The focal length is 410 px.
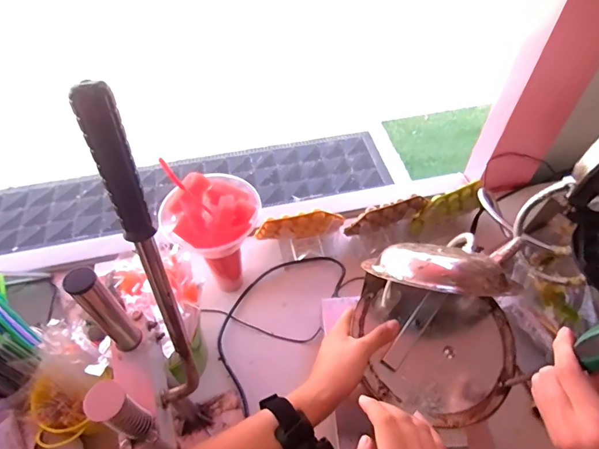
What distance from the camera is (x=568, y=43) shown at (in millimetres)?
680

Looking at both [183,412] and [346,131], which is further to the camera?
[346,131]

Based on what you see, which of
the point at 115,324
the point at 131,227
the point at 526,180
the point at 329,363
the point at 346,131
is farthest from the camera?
the point at 346,131

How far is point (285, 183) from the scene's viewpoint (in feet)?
7.693

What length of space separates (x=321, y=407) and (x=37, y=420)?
0.423 metres

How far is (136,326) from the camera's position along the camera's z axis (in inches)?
16.54

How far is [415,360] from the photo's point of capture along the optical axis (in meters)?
0.483

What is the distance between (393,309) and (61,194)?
2.234 meters

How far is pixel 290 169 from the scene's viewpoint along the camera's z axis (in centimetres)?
239.4

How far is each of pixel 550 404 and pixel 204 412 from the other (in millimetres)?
506

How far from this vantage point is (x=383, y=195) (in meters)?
0.984

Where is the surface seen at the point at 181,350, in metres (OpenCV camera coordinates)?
(-0.110, 0.118, 0.379)

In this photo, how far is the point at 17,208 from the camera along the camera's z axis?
216.4 centimetres

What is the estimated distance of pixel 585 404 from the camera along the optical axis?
31.9 centimetres

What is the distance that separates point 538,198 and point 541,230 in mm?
149

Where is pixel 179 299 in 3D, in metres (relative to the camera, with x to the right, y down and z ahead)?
(-0.161, 0.100, 0.547)

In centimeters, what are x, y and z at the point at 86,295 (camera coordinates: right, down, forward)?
(-19.4, 6.5, 37.1)

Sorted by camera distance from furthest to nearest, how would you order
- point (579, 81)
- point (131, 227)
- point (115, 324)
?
1. point (579, 81)
2. point (115, 324)
3. point (131, 227)

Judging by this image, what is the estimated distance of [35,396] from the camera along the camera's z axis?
599 mm

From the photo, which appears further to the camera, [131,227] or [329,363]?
[329,363]

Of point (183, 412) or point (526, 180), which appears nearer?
point (183, 412)

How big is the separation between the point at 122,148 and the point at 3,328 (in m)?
0.428

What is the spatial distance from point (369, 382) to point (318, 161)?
6.749 feet
